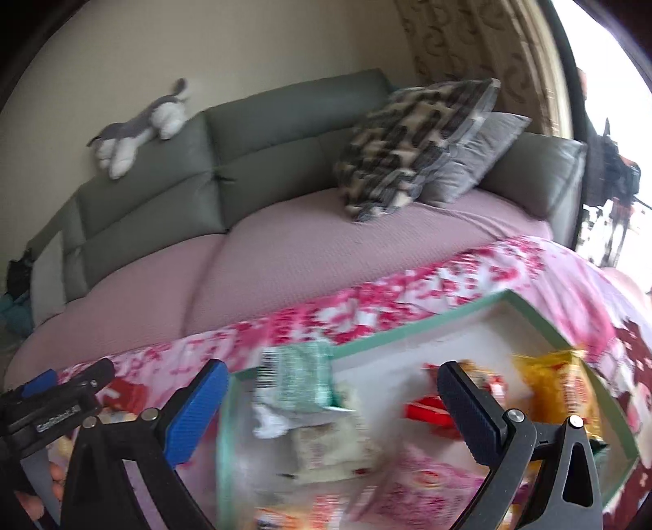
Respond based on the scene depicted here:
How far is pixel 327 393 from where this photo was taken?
15.8 cm

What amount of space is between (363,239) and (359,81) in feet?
2.855

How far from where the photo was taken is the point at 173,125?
2.199ft

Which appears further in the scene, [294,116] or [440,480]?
[294,116]

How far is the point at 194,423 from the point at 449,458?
16.1 cm

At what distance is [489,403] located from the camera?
68 millimetres

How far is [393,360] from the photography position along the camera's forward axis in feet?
0.710

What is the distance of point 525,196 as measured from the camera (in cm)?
41.6

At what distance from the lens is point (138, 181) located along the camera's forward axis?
71.4 centimetres

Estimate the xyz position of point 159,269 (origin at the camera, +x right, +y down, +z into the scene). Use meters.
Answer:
(-0.484, -0.054, 0.587)

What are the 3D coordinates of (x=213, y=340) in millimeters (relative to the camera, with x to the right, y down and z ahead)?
(-153, 68, 297)

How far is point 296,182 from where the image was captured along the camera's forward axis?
77.8 cm

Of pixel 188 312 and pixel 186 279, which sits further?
pixel 186 279

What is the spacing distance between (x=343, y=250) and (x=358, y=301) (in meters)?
0.129

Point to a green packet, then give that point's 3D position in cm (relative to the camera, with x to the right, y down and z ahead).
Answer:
[298,375], at (-2.3, 6.2, 16.9)

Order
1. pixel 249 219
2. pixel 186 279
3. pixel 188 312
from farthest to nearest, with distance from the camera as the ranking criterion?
pixel 249 219 > pixel 186 279 > pixel 188 312

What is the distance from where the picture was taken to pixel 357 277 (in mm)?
349

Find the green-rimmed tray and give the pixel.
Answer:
(412,332)

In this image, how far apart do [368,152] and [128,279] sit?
76.1 cm
